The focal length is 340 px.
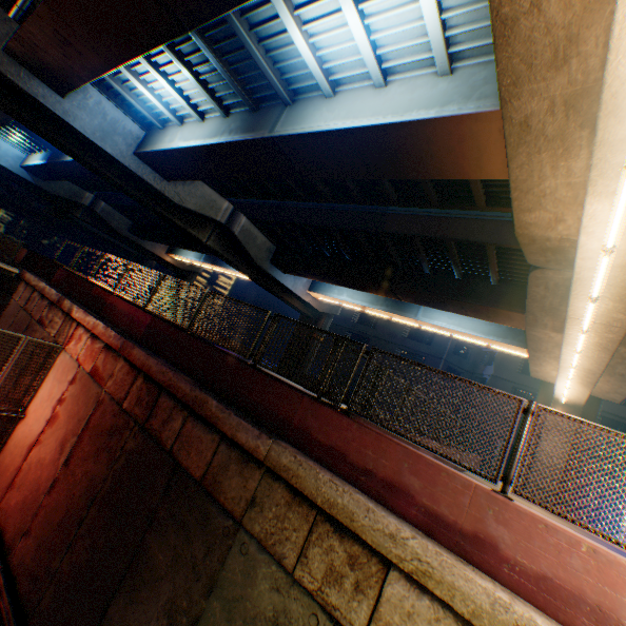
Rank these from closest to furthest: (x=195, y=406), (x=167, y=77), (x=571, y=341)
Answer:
(x=195, y=406)
(x=571, y=341)
(x=167, y=77)

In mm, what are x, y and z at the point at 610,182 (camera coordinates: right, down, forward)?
(4950, -2161, 5440)

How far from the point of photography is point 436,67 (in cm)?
772

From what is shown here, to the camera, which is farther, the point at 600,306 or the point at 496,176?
the point at 600,306

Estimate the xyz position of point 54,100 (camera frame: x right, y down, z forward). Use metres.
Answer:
(-11.12, -9.15, 14.72)

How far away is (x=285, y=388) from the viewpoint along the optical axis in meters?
6.48

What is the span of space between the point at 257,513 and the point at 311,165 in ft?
33.7

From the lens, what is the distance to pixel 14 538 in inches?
355

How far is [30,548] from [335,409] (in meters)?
8.73

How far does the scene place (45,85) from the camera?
14.4 m

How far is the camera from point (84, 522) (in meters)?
7.79

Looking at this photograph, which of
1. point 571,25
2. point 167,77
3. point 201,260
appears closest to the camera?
point 571,25

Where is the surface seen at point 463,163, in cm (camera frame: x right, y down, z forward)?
(383, -379, 842)

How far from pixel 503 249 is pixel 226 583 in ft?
48.5

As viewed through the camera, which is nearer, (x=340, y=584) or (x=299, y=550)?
(x=340, y=584)

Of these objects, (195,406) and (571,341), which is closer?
(195,406)

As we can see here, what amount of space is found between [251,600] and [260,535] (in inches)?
32.6

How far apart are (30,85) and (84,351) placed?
11.9 m

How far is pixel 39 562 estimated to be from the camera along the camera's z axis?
26.6 feet

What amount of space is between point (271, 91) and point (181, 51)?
338 cm

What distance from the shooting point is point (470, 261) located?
53.5ft

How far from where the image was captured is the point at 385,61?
8558 millimetres

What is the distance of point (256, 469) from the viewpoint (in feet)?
19.4
